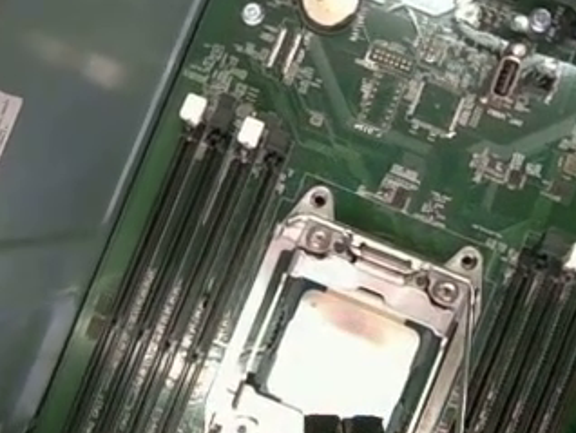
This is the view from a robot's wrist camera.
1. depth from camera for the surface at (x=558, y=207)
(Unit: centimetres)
24.7 centimetres
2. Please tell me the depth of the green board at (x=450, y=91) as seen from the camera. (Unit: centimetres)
24.8 centimetres
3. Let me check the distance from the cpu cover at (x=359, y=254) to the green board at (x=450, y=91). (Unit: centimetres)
6.5 centimetres
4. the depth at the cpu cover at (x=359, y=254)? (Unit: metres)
0.245 metres
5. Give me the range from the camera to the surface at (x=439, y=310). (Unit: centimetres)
24.3 centimetres
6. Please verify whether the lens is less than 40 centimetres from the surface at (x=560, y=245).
yes
